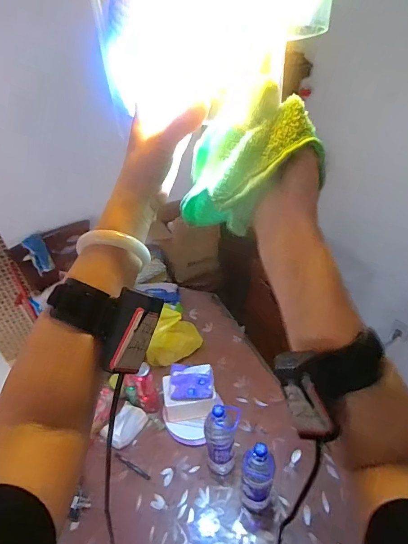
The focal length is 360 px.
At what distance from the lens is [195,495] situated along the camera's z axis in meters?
1.041

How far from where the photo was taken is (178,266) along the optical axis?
2021 mm

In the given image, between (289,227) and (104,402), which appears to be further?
(104,402)

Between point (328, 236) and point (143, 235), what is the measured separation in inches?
78.02

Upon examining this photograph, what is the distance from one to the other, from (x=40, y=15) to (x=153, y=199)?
144.3 centimetres

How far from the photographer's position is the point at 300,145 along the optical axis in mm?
296

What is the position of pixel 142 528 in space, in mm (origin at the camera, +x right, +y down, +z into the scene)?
(-170, 710, 969)

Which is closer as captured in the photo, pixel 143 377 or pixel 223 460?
pixel 223 460

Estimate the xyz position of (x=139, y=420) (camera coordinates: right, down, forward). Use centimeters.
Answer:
(-22.3, 51.0, 120.7)

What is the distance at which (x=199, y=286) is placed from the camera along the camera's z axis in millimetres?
2018

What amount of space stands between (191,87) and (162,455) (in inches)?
42.04

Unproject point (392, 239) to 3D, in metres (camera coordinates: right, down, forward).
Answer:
(0.982, -0.169, 1.890)

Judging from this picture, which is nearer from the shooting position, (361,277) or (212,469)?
(212,469)

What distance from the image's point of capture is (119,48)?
443 mm

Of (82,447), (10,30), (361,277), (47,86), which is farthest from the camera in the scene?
(361,277)

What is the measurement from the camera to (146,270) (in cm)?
202.4

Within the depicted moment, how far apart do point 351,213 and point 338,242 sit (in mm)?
234

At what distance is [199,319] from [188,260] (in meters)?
0.538

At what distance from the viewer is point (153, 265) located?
6.645 feet

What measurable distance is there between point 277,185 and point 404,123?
1349 millimetres

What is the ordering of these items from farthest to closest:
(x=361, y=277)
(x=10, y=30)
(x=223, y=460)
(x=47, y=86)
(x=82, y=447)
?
(x=361, y=277) > (x=47, y=86) > (x=10, y=30) > (x=223, y=460) > (x=82, y=447)

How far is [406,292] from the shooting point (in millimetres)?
1898

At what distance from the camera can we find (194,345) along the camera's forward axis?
1.399 metres
